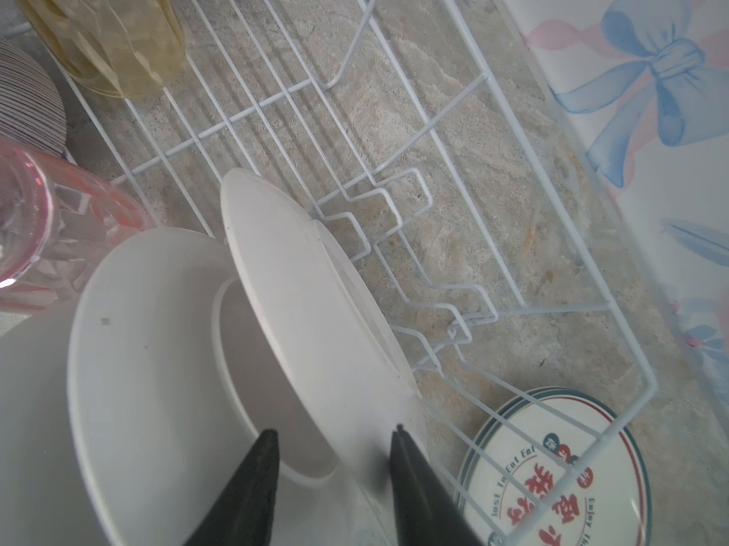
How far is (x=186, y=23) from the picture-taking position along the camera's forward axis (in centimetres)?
23.3

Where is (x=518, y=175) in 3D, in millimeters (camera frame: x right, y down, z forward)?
(152, -92, 326)

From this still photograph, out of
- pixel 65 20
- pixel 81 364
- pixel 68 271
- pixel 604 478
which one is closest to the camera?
pixel 81 364

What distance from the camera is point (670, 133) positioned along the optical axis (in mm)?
320

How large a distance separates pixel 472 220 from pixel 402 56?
15.9cm

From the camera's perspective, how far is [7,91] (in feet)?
0.473

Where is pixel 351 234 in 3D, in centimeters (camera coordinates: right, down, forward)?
(-1.4, -3.1, 26.6)

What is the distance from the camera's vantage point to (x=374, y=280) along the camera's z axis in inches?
10.61

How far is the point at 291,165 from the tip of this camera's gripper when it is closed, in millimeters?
213

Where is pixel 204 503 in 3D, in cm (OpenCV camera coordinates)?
(-4.4, 5.9, 8.0)

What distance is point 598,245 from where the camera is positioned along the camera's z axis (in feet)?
1.156

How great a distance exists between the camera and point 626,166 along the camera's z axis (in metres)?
0.360

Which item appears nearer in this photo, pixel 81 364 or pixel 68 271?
pixel 81 364

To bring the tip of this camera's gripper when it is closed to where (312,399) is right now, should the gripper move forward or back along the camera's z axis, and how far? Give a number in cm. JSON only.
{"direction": "back", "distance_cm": 1.7}

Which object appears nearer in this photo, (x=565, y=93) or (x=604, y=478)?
(x=604, y=478)

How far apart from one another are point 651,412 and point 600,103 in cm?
31.0

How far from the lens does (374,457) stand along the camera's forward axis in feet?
0.293

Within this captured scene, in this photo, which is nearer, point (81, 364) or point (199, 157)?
point (81, 364)

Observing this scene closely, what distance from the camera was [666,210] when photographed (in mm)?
356

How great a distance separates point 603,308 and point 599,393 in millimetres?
81

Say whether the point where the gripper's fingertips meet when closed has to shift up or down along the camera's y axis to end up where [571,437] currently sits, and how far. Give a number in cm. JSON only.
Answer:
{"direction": "down", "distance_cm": 9.4}

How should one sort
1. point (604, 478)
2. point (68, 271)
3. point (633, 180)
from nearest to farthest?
point (68, 271) → point (604, 478) → point (633, 180)

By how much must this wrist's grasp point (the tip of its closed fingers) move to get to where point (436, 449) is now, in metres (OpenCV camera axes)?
(0.072, 0.094, 0.182)

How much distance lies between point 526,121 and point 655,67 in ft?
0.334

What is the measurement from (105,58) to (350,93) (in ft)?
0.584

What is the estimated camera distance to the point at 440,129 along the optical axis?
0.988 feet

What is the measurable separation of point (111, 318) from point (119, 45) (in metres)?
0.181
